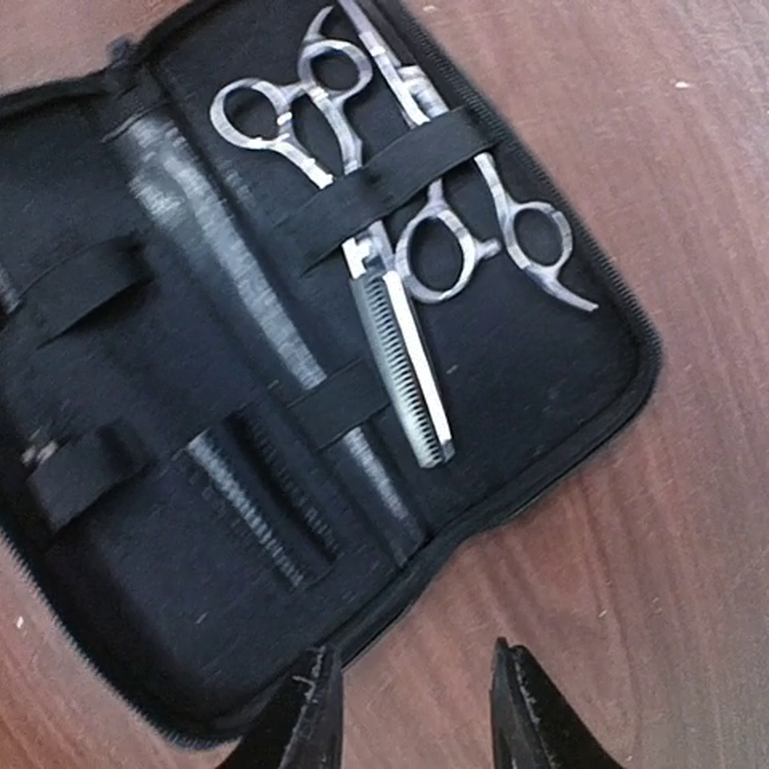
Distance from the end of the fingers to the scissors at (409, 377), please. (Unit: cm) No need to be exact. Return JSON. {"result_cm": 10}
